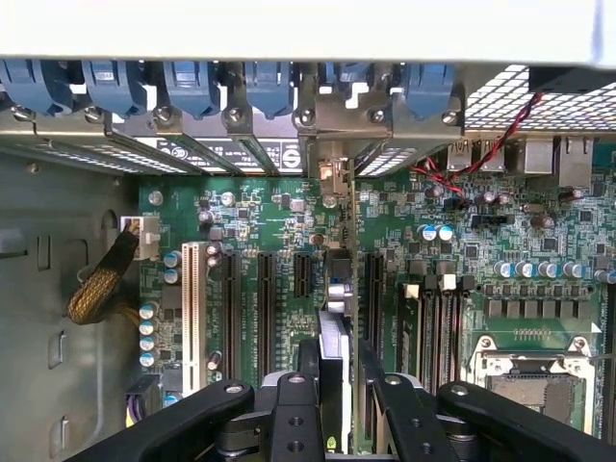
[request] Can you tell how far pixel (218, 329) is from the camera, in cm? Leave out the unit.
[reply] 22.0
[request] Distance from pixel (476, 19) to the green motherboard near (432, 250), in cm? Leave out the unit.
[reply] 16.6
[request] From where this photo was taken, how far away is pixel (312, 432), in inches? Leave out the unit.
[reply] 3.1
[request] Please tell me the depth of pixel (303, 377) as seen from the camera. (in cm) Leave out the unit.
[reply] 10.8
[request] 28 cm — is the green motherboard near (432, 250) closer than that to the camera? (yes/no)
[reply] yes
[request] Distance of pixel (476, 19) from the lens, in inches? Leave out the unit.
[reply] 2.6
